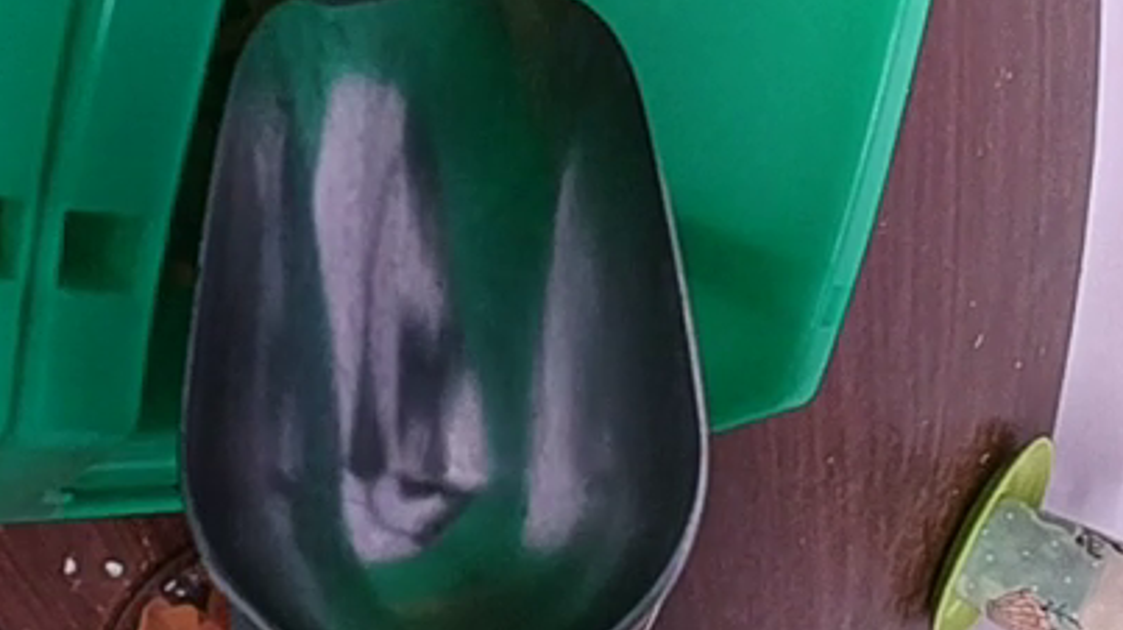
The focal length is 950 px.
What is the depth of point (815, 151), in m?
0.141
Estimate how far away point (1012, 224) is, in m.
0.409
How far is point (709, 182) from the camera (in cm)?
15.6
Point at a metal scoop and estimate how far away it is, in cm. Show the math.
Location: (450, 419)
Edge pixels: (185, 441), (703, 441)
Span in the image = 703 - 185 = 518 px
Physical span ≈ 5.6 cm
Depth = focal length · physical span / span in the image = 950 · 5.6 / 518 = 10.3 cm
